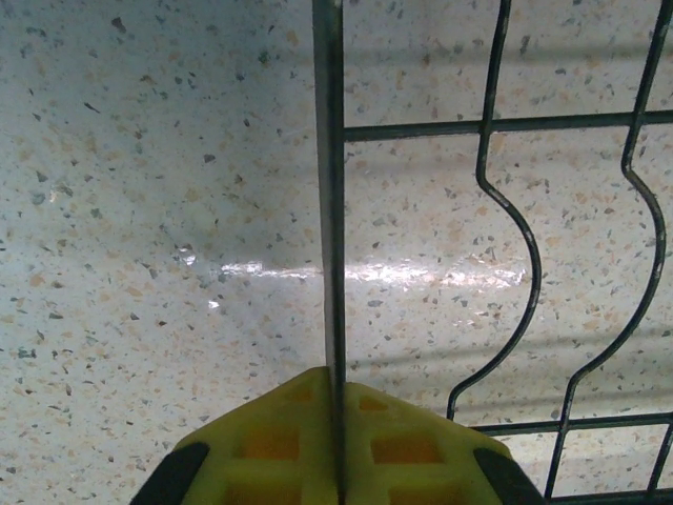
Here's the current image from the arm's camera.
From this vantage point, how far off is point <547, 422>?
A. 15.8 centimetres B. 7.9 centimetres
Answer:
A
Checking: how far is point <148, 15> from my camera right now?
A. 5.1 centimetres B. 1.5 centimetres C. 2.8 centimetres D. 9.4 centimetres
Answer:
D
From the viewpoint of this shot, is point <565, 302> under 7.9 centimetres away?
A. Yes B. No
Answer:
B
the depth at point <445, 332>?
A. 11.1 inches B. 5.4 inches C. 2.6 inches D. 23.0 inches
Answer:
B
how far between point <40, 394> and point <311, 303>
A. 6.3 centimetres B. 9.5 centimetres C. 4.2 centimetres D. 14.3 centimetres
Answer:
B
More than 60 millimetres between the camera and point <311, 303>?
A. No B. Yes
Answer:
B
